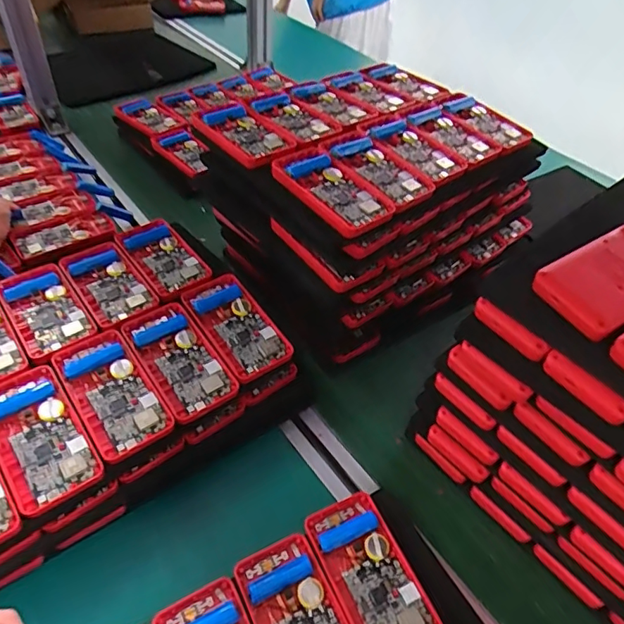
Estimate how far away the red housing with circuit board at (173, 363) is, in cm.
47.2
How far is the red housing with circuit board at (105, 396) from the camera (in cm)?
44.3
